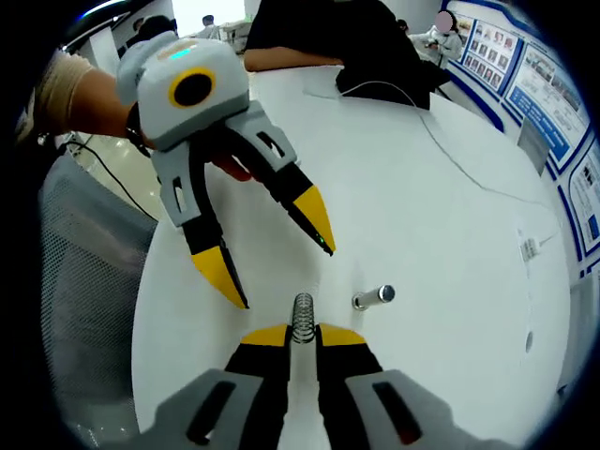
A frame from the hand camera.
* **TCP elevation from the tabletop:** 4 centimetres
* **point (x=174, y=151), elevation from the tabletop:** 10 centimetres
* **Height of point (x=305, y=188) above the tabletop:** 7 centimetres
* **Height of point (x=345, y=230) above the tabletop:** 0 centimetres
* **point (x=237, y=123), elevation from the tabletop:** 10 centimetres
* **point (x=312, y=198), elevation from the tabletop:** 7 centimetres
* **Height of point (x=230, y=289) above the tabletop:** 5 centimetres
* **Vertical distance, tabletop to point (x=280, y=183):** 7 centimetres
